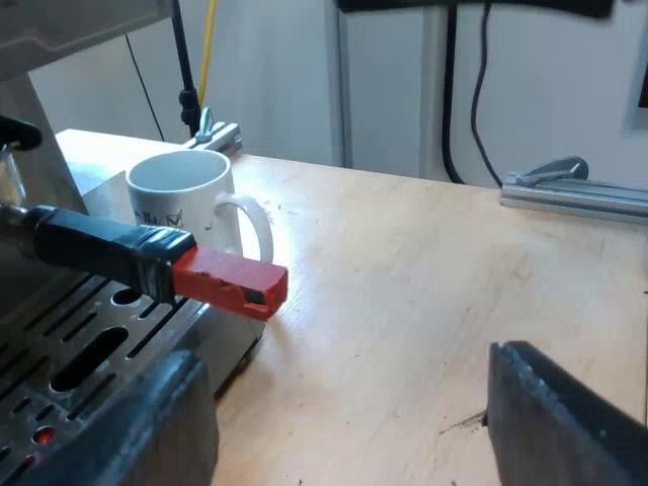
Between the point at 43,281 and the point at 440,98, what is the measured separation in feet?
3.53

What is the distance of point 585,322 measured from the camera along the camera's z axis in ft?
1.48

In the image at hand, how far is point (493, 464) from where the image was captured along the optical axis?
351mm

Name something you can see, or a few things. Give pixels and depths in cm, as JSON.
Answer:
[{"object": "mug", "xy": [187, 197], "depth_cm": 45.2}]

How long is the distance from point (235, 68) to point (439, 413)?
1.22m

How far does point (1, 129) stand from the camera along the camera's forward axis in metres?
0.29

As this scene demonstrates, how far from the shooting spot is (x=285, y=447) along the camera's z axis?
1.206 feet

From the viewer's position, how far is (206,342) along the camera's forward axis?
0.38 meters

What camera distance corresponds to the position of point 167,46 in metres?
1.47

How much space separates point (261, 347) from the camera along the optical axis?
1.453ft

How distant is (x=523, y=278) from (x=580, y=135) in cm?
84.9

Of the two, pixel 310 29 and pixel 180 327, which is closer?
pixel 180 327

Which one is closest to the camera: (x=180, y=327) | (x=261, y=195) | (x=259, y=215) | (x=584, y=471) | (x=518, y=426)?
(x=584, y=471)

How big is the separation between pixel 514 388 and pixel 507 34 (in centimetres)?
122.0

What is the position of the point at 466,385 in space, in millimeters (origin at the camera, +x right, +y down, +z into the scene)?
(88, 83, 404)

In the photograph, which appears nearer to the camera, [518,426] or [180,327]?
[518,426]

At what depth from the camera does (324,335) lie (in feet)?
1.48

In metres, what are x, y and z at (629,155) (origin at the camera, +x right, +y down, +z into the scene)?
(0.581, -0.201, 1.211)
